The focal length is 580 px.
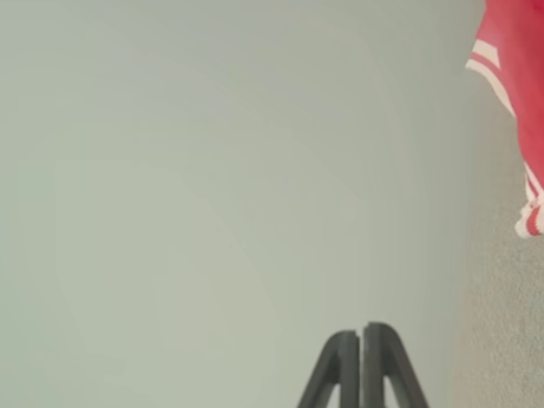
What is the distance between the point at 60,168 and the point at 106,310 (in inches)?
8.74

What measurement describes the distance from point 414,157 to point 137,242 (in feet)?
1.343

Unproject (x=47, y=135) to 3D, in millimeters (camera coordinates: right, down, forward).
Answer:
(-285, -84, 816)

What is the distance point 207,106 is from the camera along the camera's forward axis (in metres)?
0.792

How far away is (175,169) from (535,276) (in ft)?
1.974

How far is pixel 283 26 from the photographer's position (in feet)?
2.458

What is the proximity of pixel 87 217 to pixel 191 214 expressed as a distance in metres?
0.143

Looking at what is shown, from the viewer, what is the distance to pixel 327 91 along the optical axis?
0.772 m

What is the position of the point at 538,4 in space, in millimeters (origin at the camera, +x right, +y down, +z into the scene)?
(71, -54, 156)

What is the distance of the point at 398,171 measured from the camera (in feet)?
2.623

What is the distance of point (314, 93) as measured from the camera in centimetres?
77.5

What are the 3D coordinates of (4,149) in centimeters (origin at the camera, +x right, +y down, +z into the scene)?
(-32.9, -6.3, 79.2)

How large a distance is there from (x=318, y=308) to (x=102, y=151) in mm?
373

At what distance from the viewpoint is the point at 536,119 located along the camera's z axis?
17.6 cm

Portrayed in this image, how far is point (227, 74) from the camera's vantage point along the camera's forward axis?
2.545ft

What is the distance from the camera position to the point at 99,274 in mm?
887

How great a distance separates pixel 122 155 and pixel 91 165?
0.045 m

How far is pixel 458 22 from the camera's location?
0.726 meters
